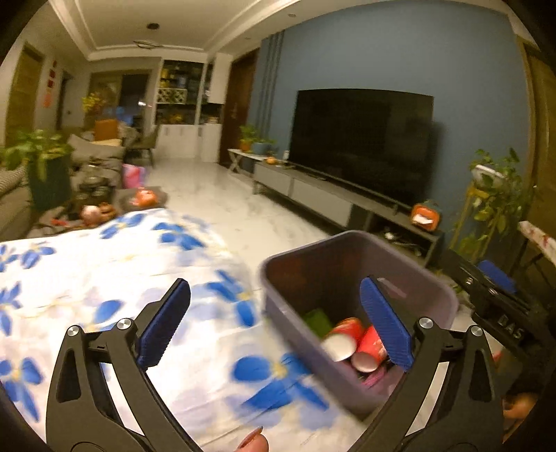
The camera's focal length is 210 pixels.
<question>Please compare the surface at (295, 240) and the surface at (168, 85) and say which is nearer to the camera.
a: the surface at (295, 240)
b: the surface at (168, 85)</question>
<answer>a: the surface at (295, 240)</answer>
<question>Please compare the surface at (222, 49) and the surface at (337, 148) and say which is nearer to the camera.
a: the surface at (222, 49)
b: the surface at (337, 148)</question>
<answer>b: the surface at (337, 148)</answer>
<question>Please compare the surface at (166, 308) and the surface at (269, 236) and say which is nearer to the camera.
a: the surface at (269, 236)
b: the surface at (166, 308)</question>
<answer>b: the surface at (166, 308)</answer>
<question>Tell me the distance from the viewpoint to the surface at (376, 214).
a: 1.26 m
b: 0.61 m</question>
<answer>a: 1.26 m</answer>
